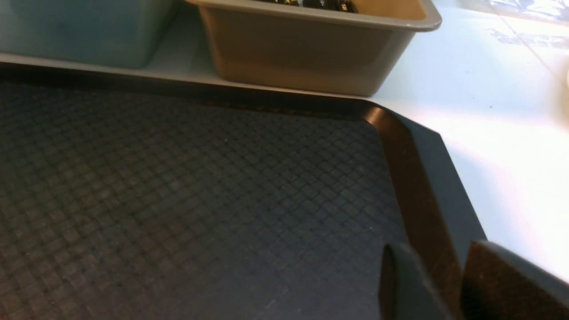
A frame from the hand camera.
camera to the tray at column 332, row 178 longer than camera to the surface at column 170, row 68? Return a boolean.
False
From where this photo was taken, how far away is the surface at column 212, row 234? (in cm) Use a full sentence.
The surface at column 212, row 234 appears at a camera distance of 26.4 cm.
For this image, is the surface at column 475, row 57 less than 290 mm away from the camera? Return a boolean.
False
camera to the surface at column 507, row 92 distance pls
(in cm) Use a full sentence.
From the viewpoint of this photo, the surface at column 507, row 92 is 46.2 cm away.
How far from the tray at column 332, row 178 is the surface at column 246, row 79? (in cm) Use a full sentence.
In the real scene, the surface at column 246, row 79 and the tray at column 332, row 178 are separated by 15.3 cm, point to point.
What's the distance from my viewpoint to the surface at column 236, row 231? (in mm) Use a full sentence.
From where the picture was taken, the surface at column 236, row 231 is about 267 mm away.
